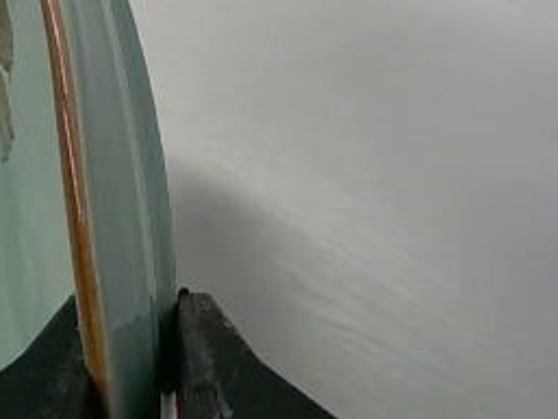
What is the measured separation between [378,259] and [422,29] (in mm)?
100

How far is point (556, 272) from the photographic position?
1.141 feet

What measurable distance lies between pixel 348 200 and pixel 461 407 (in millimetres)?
90

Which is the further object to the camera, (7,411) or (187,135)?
(187,135)

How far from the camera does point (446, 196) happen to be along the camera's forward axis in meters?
0.358

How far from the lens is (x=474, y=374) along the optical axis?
1.123ft

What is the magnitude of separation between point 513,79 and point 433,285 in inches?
3.59

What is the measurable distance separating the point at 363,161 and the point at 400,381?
3.51 inches

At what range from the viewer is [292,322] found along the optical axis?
0.352m

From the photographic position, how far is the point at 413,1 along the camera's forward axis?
1.237 ft

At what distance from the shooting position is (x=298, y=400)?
9.5cm

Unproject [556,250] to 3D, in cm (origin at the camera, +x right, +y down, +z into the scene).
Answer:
(10.5, 1.6, 34.9)

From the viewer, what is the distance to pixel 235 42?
1.250 ft

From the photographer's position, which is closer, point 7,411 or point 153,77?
point 7,411

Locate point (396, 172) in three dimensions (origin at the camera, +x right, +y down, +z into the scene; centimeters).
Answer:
(4.7, -1.5, 36.2)

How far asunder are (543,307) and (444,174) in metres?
0.063

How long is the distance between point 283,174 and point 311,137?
2.0cm

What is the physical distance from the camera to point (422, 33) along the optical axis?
37.4cm

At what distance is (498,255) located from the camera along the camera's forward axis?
0.351m

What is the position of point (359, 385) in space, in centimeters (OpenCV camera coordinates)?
(3.0, 6.8, 34.5)
